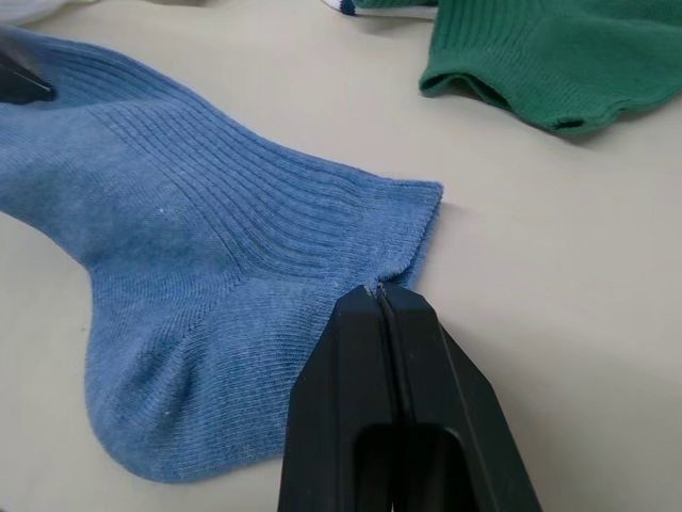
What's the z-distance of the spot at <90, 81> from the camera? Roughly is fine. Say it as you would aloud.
sixteen centimetres
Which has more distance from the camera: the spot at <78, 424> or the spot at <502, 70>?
the spot at <502, 70>
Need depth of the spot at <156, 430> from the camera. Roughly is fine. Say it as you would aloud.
nine centimetres
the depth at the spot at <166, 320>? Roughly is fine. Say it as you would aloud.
eleven centimetres
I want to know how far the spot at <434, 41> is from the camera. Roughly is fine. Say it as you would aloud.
fifteen centimetres
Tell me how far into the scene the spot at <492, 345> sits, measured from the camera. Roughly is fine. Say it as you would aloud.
ten centimetres
